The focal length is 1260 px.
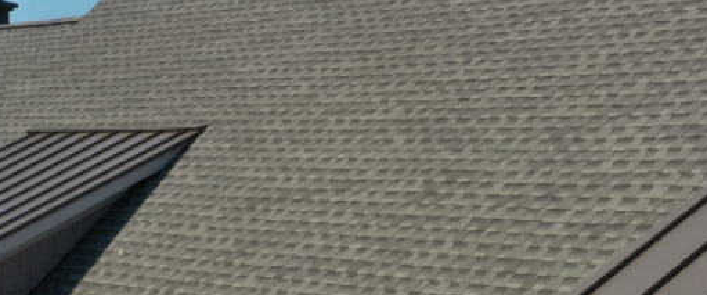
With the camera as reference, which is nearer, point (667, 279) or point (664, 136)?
point (667, 279)

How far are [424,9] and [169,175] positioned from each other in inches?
146

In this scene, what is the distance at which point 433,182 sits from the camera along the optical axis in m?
12.0

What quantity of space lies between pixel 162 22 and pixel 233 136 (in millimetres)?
4419

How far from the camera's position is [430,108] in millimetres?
13152

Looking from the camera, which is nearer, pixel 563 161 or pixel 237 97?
pixel 563 161

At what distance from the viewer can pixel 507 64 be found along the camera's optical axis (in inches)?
523

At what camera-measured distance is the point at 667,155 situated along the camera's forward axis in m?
10.7

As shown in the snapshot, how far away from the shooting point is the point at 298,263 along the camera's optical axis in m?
11.9

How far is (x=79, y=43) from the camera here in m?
18.9

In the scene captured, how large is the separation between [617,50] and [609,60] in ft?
0.57

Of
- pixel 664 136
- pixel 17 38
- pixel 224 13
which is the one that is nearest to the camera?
pixel 664 136

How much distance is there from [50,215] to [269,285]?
3.02m

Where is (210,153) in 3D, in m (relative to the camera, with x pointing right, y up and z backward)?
(-1.63, -0.06, -14.35)

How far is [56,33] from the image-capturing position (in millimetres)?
20482

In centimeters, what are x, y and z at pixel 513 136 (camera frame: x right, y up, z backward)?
(154, 11, -1205)

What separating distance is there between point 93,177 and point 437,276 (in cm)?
505

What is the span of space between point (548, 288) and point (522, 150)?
2182mm

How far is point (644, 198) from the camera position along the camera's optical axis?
406 inches

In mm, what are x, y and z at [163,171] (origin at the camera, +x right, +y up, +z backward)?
(-2180, -271, -14450)

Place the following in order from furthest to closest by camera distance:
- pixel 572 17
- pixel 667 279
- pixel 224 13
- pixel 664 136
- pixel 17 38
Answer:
pixel 17 38 → pixel 224 13 → pixel 572 17 → pixel 664 136 → pixel 667 279

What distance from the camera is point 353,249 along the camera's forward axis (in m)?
11.6
